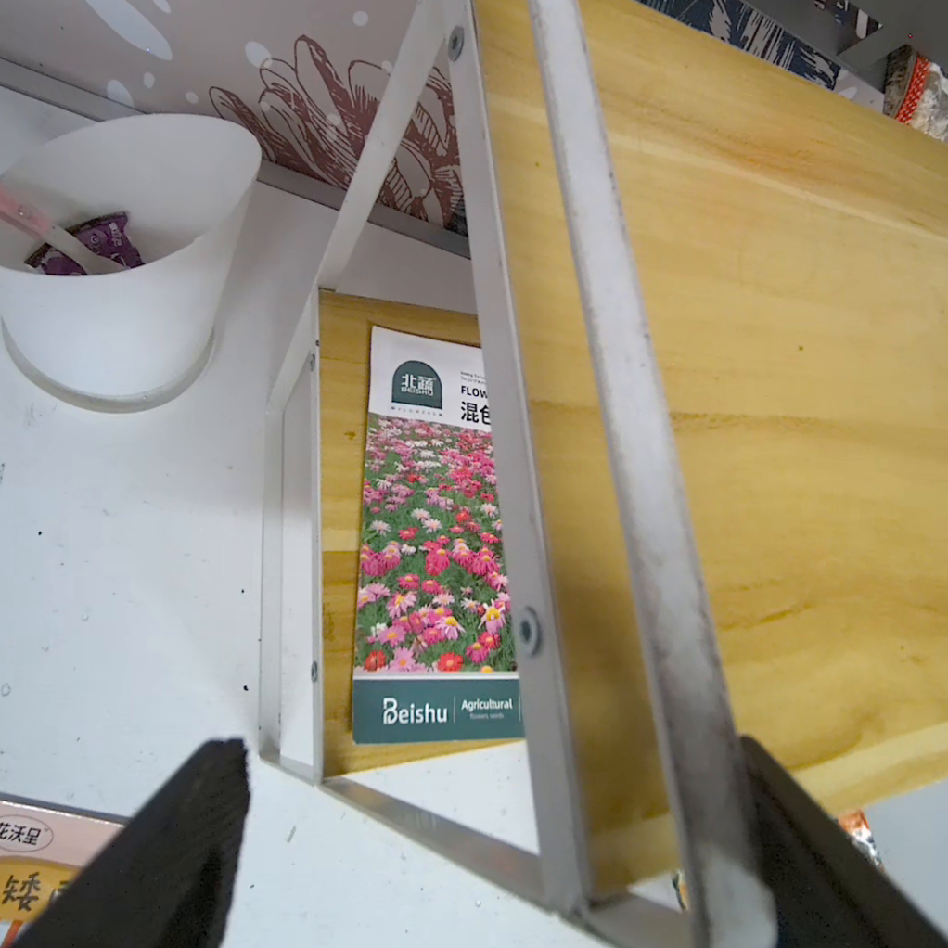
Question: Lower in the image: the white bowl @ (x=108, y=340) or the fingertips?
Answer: the fingertips

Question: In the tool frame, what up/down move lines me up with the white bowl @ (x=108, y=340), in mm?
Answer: down by 25

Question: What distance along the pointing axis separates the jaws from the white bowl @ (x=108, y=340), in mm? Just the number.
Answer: 232

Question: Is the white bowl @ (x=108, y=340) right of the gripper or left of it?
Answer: left

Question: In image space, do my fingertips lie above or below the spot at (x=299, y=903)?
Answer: above

